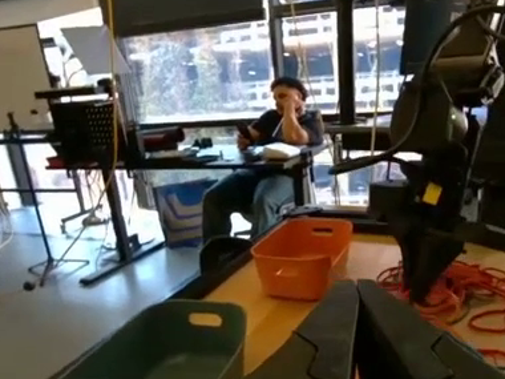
Q: how far are the fingertips from the orange basket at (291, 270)? I need it in m. Round it. -> 0.41 m.
how much distance between gripper fingers and the yellow tag at (433, 190)
I need it in m. Round it. -> 0.34 m.
